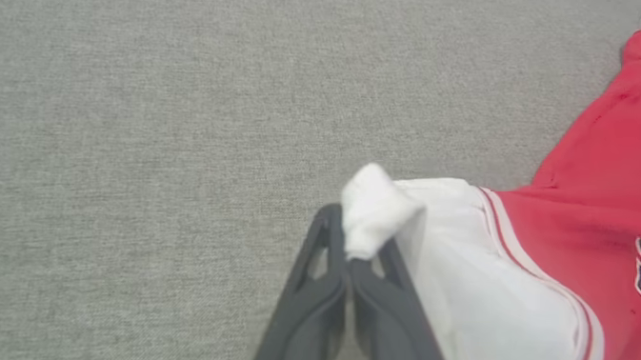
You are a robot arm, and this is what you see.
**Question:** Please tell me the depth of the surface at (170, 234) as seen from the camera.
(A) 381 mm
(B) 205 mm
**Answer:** B

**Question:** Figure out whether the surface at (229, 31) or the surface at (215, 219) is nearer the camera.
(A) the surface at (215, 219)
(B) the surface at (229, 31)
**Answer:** A

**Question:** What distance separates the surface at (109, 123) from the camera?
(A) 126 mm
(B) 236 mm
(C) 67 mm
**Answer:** B

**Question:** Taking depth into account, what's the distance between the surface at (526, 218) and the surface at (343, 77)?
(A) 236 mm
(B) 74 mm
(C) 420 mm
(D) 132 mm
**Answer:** D

